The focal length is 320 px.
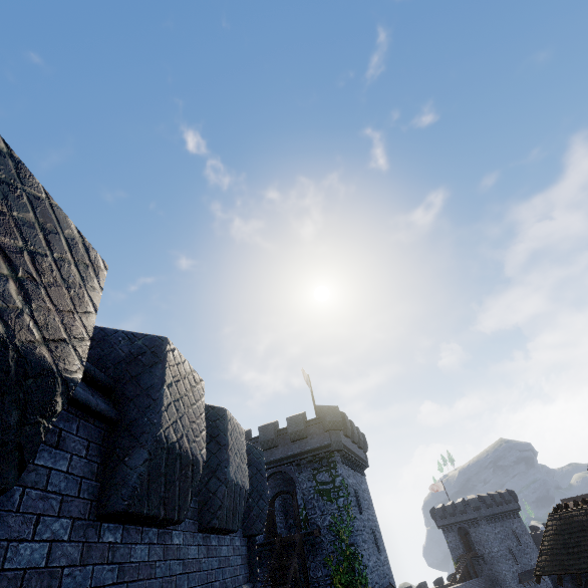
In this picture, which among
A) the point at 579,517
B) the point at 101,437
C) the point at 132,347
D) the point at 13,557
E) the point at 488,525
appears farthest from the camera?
the point at 488,525

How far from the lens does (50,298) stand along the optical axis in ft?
6.94

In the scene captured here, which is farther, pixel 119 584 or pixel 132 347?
pixel 132 347

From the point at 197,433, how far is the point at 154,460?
1038 millimetres

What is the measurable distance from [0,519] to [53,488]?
1.44 ft

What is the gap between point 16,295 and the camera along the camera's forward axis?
1856mm

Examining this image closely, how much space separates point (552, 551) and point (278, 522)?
20.6 m

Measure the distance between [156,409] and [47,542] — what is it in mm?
1239

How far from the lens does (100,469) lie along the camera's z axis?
295cm

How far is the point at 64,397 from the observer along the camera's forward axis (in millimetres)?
2102

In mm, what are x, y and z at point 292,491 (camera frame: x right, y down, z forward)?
(-119, 14810, 23525)

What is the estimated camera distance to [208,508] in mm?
4819

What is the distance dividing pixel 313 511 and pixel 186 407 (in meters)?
22.7

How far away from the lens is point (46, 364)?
6.46 feet

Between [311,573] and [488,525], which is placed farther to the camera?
[488,525]

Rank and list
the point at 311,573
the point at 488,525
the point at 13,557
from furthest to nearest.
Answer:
the point at 488,525 → the point at 311,573 → the point at 13,557

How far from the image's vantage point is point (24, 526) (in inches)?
83.0

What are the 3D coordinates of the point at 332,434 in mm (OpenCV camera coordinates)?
(2886, 10643, 23721)

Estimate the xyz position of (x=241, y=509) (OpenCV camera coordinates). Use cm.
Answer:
(-96, 395, 574)

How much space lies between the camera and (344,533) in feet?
67.2

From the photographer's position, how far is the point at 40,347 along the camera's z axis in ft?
6.36

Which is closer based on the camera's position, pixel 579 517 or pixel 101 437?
pixel 101 437

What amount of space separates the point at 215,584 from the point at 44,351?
16.7 feet
